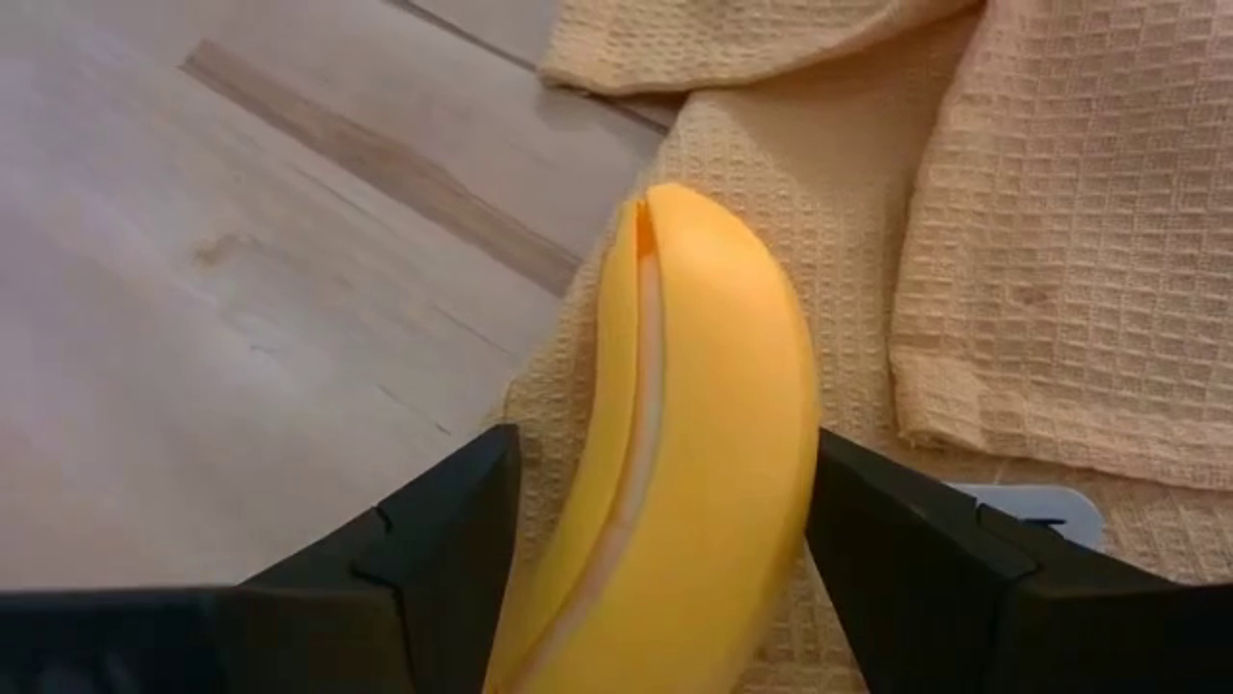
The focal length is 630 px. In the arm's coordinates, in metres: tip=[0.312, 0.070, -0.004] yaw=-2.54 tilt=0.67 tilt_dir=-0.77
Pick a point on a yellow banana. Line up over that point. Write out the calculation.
Yellow banana: at (673, 444)
Going straight down, the gripper lands at: (673, 455)
Error right in the image ≈ 0.002 m
Error up in the image ≈ -0.001 m
Image right, in the arm's axes = (cos(yaw), sin(yaw)) = (cos(-2.54), sin(-2.54)) = (-0.824, -0.566)
Image up, in the arm's axes = (-sin(yaw), cos(yaw)) = (0.566, -0.824)
Move = error right * image right + error up * image up = 0.002 * (-0.824, -0.566) + (-0.001) * (0.566, -0.824) = (-0.002, 0.000) m
Target = tip + move = (0.312, 0.070) + (-0.002, 0.000) = (0.310, 0.070) m
Length of the move = sqrt((-0.002)^2 + 0.000^2) = 0.002 m
Lined up before moving (within 0.02 m)? 0.002 < 0.02, so yes
